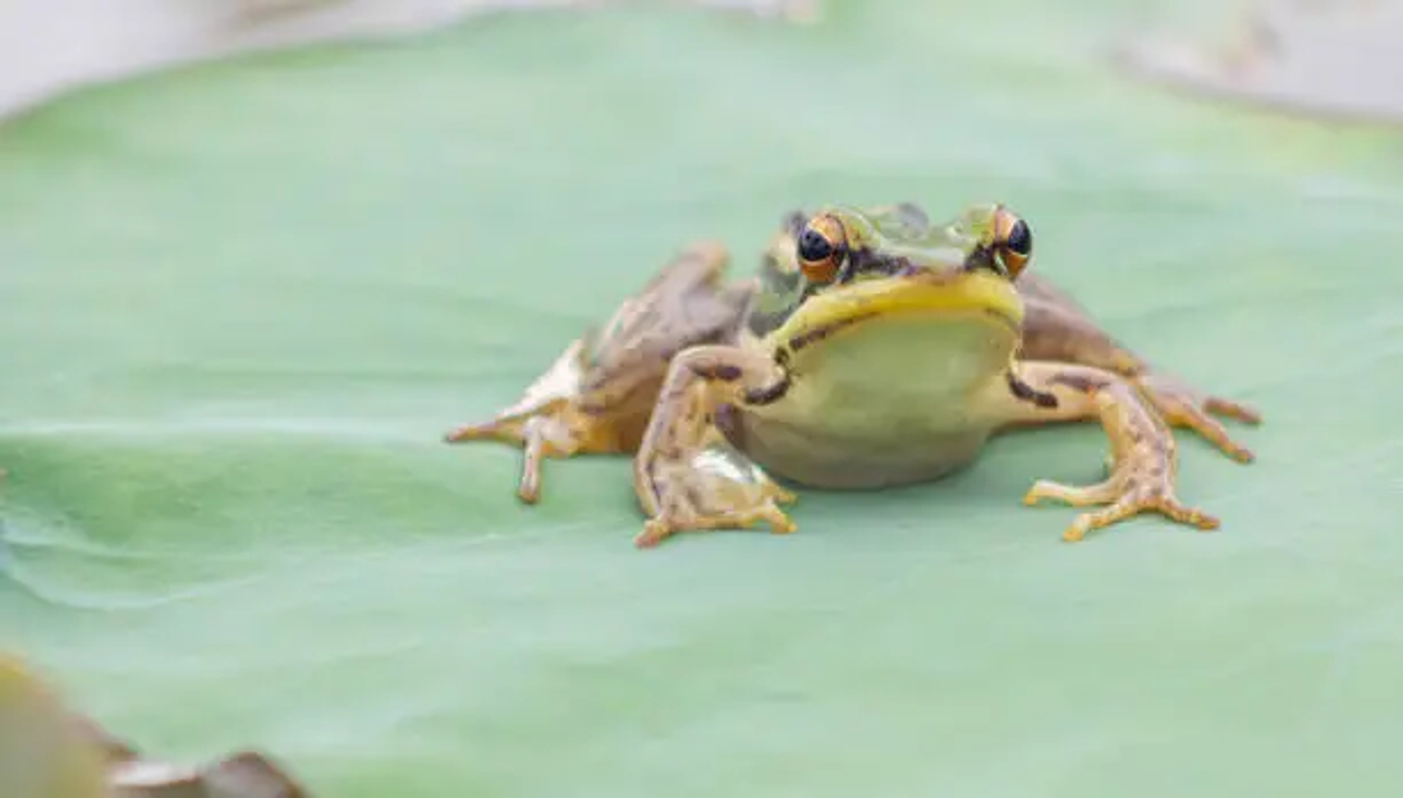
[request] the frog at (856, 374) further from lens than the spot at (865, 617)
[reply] Yes.
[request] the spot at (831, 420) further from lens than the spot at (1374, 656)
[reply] Yes.
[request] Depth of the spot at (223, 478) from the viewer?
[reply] About 0.177 m.
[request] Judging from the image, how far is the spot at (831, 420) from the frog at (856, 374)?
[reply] About 0.005 m.
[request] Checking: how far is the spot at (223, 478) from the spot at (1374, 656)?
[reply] About 0.077 m.
